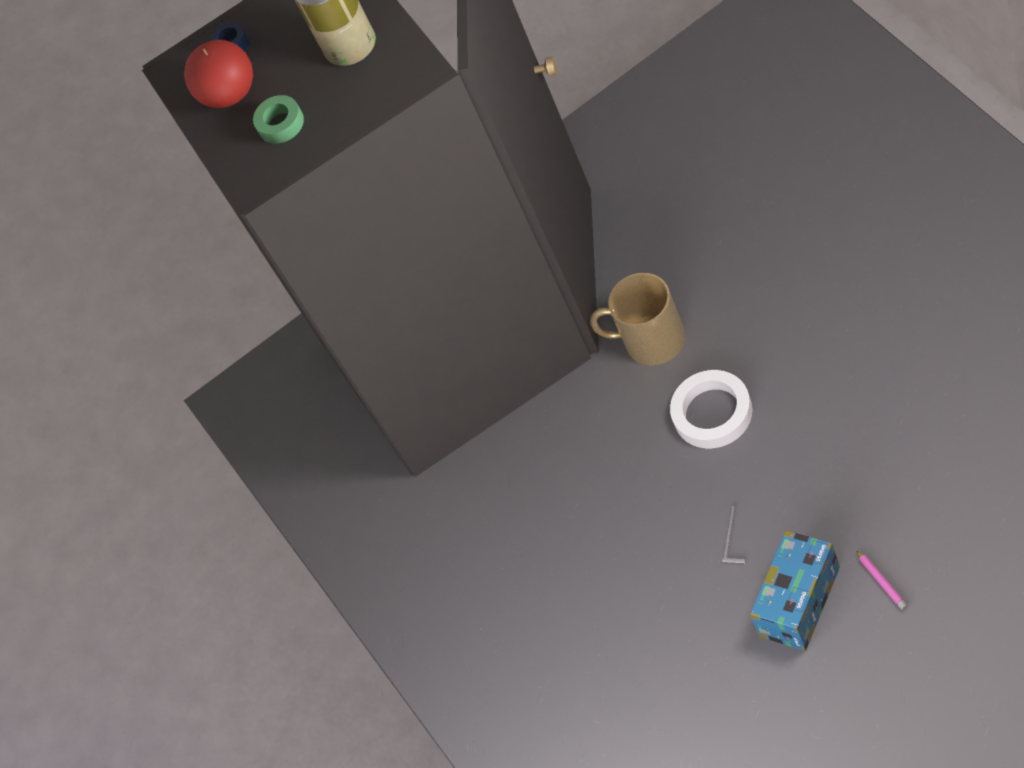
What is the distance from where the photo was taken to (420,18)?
15.080 ft

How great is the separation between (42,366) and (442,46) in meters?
1.043

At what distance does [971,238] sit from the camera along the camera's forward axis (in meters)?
3.055

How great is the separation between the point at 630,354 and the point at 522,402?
0.547ft

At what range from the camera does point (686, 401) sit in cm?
303.2

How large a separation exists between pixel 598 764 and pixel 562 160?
2.774 feet

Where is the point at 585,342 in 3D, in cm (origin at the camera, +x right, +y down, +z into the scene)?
(10.3, -5.8, 309.9)

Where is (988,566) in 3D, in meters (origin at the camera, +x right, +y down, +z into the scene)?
(0.606, 0.232, 2.801)

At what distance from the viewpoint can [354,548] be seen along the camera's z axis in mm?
3071

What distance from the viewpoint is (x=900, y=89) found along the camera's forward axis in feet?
10.552

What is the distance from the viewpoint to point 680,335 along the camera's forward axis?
3.076m

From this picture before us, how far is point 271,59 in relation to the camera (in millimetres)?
2681

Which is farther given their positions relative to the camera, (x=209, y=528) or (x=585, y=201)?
(x=209, y=528)

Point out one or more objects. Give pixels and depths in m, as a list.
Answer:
- mug (643, 319): 3.129 m

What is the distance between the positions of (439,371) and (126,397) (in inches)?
58.61

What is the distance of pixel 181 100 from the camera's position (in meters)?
2.687

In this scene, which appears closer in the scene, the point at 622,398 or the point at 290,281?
the point at 290,281

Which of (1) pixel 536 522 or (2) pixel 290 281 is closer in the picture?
(2) pixel 290 281
